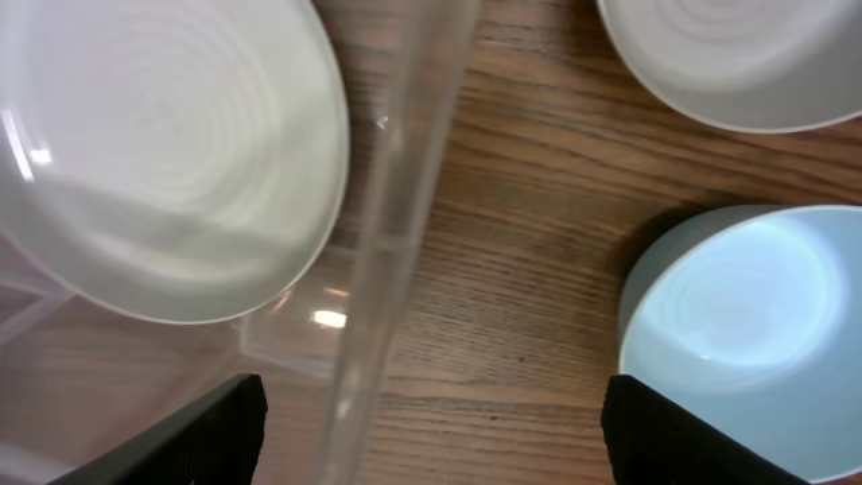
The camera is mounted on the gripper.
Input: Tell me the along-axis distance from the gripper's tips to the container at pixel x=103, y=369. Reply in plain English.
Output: To be level with the container at pixel x=103, y=369, the gripper must still advance 0.138 m.
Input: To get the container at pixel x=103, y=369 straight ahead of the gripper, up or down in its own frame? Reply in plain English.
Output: To aim directly at the container at pixel x=103, y=369, the end effector must shift, in its own frame, down.
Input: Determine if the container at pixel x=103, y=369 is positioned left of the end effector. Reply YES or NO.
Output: YES.
